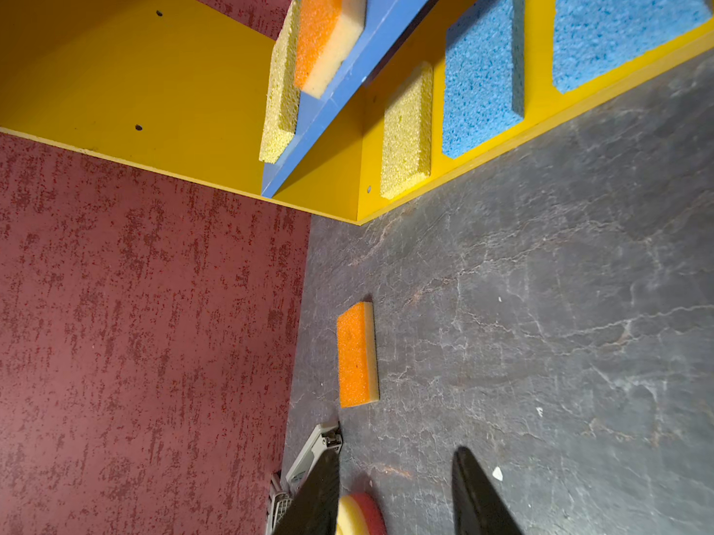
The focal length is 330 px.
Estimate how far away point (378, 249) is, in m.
0.434
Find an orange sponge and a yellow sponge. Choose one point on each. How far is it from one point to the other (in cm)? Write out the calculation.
Orange sponge: pixel (358, 383), depth ≈ 39.4 cm
Yellow sponge: pixel (407, 119), depth ≈ 35.7 cm
Offset across the image ≈ 28.6 cm
Depth offset = 39.4 - 35.7 = 3.7 cm
Distance = √(offset across the image² + depth offset²) = √(28.6² + 3.7²) = 28.8 cm
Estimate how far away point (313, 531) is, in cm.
6.7
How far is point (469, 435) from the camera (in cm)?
26.8
